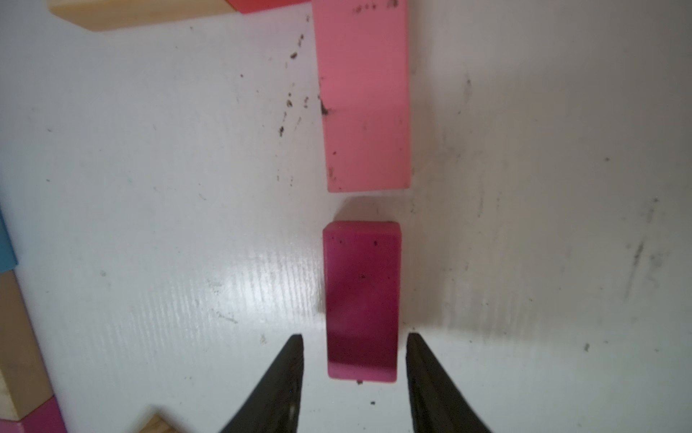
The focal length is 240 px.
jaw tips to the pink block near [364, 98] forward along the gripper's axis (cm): 3
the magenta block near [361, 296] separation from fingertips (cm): 2
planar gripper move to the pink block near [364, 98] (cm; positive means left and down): [0, -8]
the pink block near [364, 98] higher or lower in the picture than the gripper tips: higher
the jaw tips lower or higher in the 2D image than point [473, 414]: higher
